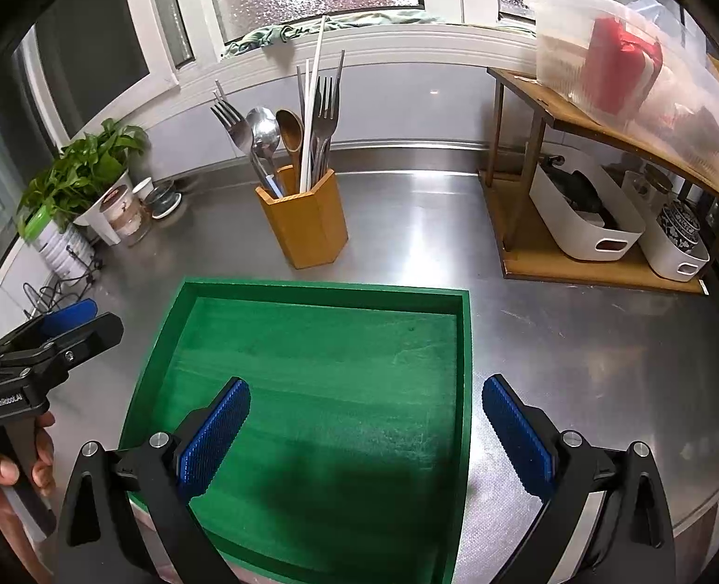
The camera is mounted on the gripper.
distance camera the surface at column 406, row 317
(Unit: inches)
Around 10.7 in.
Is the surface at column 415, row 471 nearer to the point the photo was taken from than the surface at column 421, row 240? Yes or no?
Yes.
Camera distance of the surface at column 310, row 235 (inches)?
Around 12.0 in.
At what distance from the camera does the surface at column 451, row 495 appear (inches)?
Around 6.7 in.
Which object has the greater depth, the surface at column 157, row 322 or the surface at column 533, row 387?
The surface at column 157, row 322.
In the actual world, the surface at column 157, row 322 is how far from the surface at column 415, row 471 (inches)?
Around 14.3 in.
